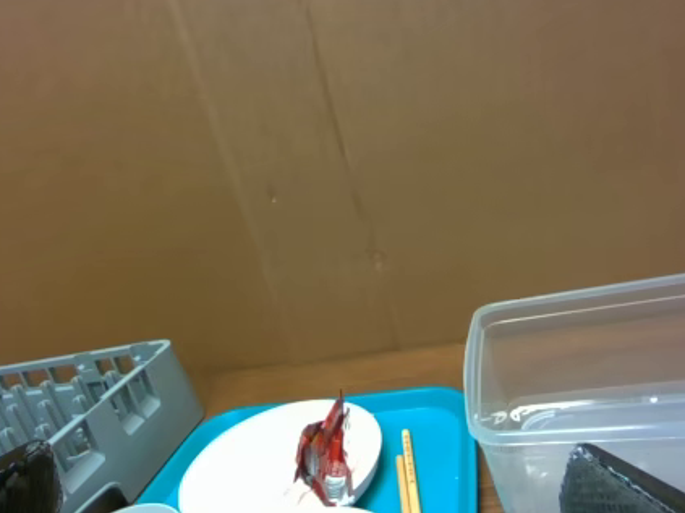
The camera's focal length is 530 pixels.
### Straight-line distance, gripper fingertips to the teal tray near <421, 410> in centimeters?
approx. 44.0 centimeters

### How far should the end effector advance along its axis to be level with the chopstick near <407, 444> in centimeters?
approx. 28.6 centimeters

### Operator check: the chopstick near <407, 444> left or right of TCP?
right

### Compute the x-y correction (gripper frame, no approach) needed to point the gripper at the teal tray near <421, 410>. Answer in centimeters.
10.8 centimeters to the right; 25.8 centimeters down

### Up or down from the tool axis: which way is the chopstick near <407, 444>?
down

